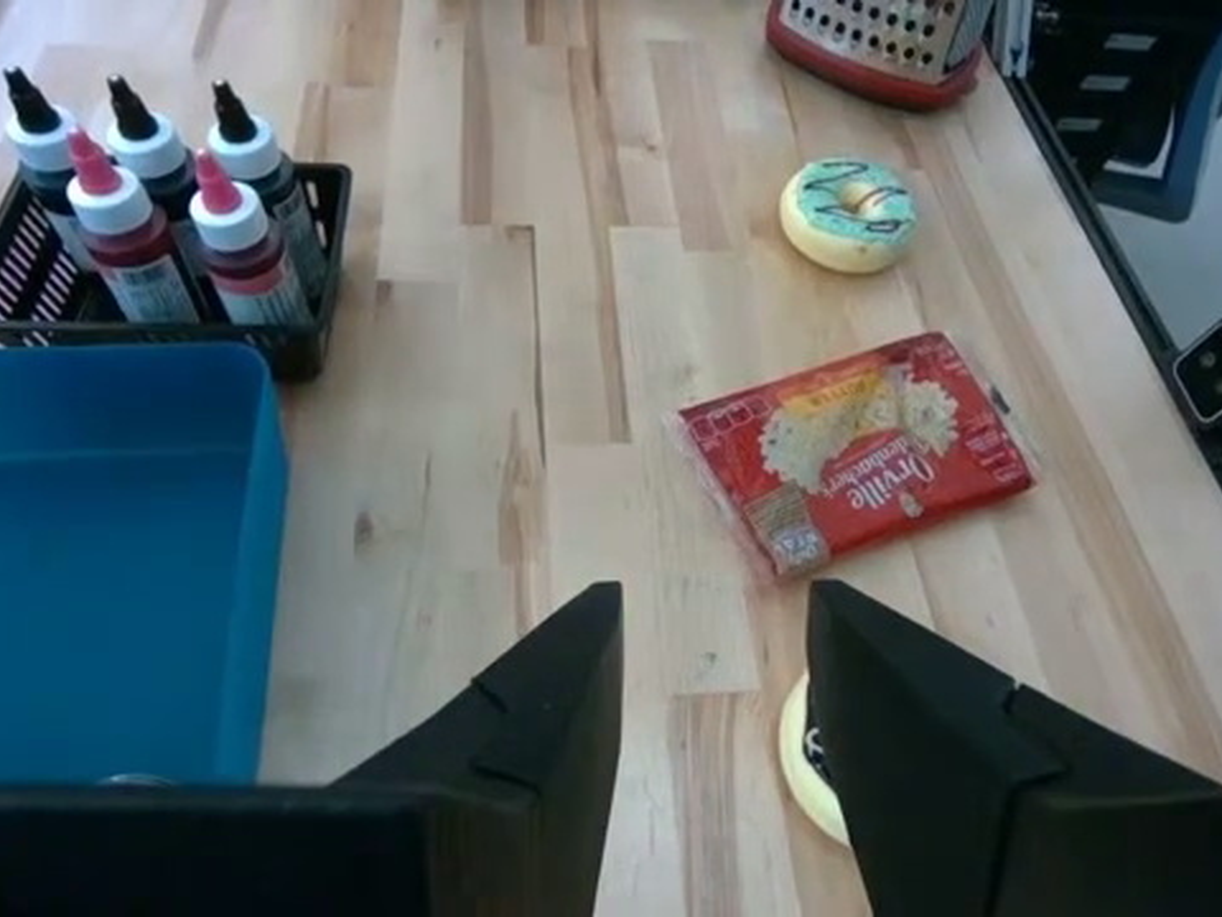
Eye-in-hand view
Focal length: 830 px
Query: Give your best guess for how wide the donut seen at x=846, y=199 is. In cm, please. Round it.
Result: 8 cm
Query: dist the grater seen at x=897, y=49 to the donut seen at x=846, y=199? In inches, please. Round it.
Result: Approximately 6 in.
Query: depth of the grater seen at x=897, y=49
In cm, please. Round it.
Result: 56 cm, roughly.
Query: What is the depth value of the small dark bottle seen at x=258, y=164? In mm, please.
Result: It's 360 mm away.
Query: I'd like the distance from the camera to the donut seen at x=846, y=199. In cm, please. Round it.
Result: The camera is 49 cm from the donut seen at x=846, y=199.
